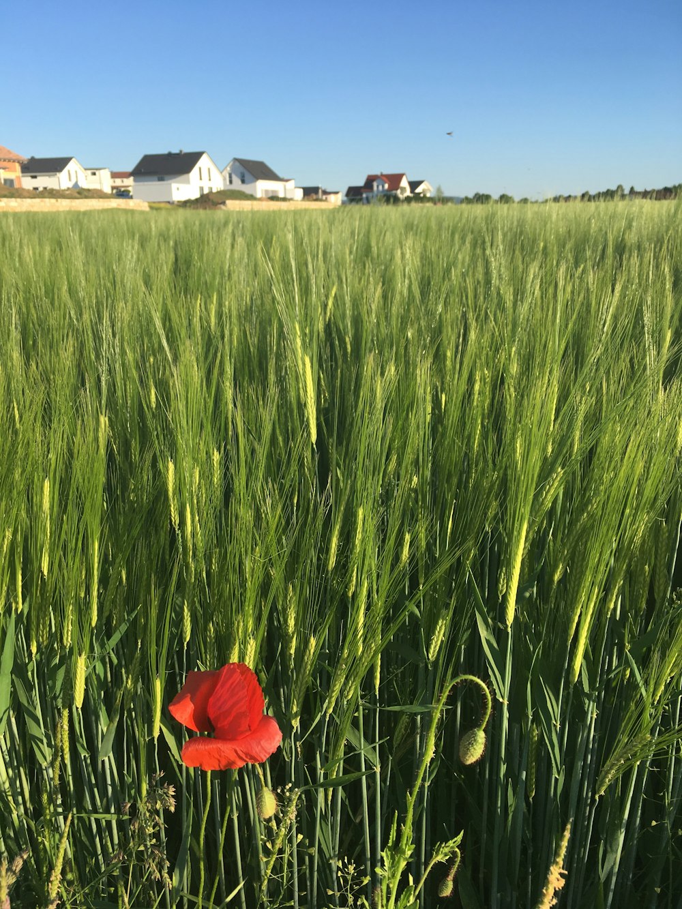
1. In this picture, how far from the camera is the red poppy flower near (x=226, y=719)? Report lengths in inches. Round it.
21 inches.
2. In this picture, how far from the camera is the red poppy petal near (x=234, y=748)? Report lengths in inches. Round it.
21 inches.
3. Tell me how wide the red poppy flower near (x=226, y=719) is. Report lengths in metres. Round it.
0.07 metres.
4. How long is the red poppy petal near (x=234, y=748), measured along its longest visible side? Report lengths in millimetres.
65 millimetres.
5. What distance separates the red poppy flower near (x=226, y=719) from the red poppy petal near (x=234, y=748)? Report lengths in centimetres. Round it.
2 centimetres.
